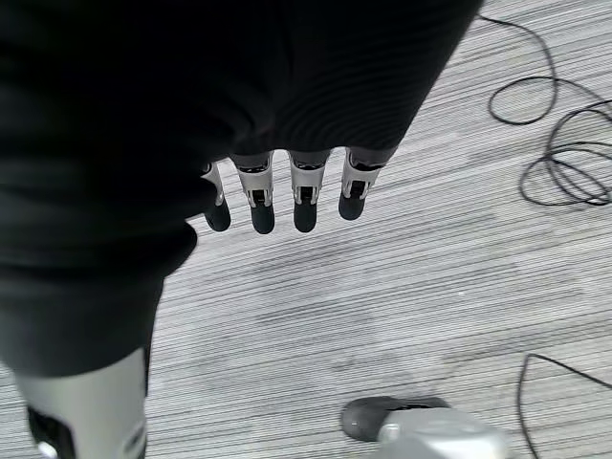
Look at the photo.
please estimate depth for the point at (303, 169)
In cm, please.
The point at (303, 169) sits about 13.7 centimeters away.
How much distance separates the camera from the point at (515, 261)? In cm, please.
I'd estimate 56.5 centimeters.
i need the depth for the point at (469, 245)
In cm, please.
59.1 centimeters.
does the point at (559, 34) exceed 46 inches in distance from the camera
no
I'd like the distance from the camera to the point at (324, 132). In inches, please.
Roughly 3.1 inches.
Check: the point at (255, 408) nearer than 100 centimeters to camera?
yes
